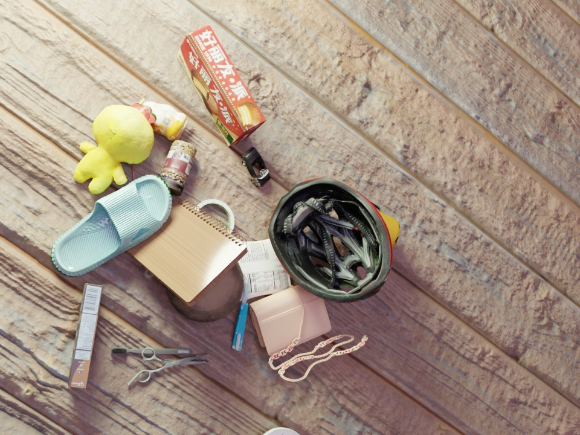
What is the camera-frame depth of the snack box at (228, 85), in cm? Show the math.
Opposite edges: (187, 34), (248, 136)
True span across the view ≈ 25.4 cm
Apparent span = √((248 - 187)² + (136 - 34)²) = 119 px
Focal length ≈ 550 px
Depth = focal length × true span / apparent span = 550 × 25.4 / 119 = 117.4 cm
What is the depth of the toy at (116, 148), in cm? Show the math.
Opposite edges: (141, 108), (91, 193)
True span across the view ≈ 19.9 cm
Apparent span = √((141 - 91)² + (193 - 108)²) = 99 px
Depth = focal length × true span / apparent span = 550 × 19.9 / 99 = 110.6 cm
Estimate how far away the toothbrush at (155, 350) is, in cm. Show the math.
Opposite edges: (111, 350), (192, 352)
True span across the view ≈ 16.5 cm
Apparent span = √((192 - 111)² + (352 - 350)²) = 81 px
Depth = focal length × true span / apparent span = 550 × 16.5 / 81 = 112.0 cm
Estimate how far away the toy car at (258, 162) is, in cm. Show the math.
Opposite edges: (247, 150), (264, 184)
True span across the view ≈ 8.4 cm
Apparent span = √((264 - 247)² + (184 - 150)²) = 38 px
Depth = focal length × true span / apparent span = 550 × 8.4 / 38 = 121.6 cm
